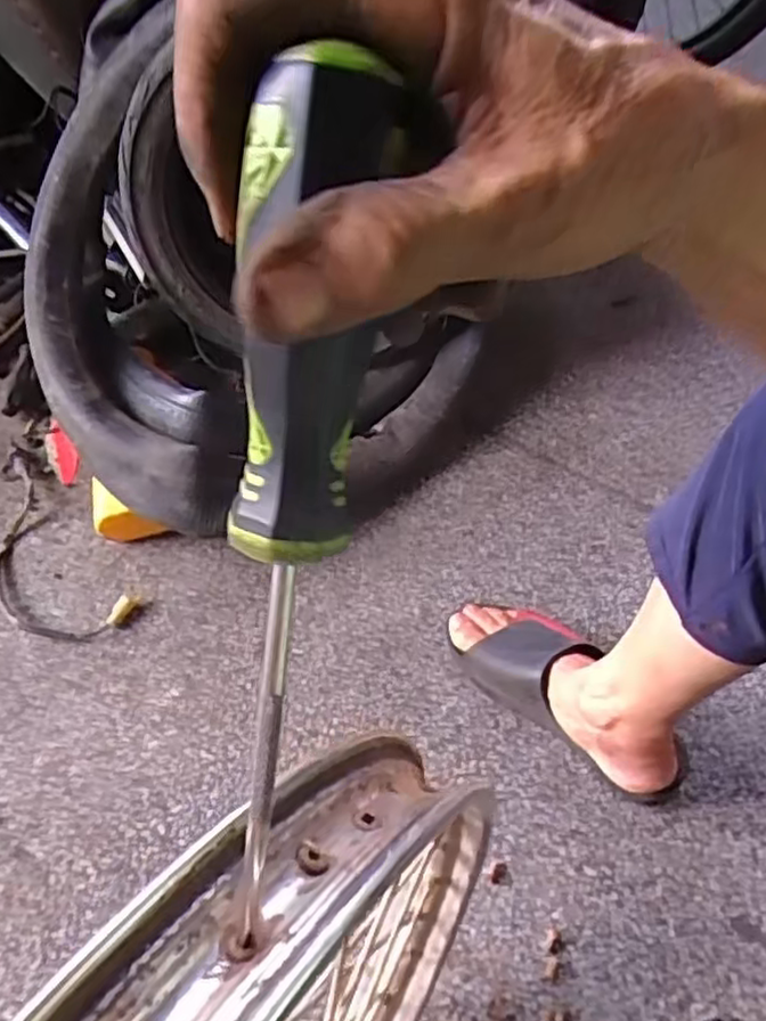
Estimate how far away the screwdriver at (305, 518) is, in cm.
17.5
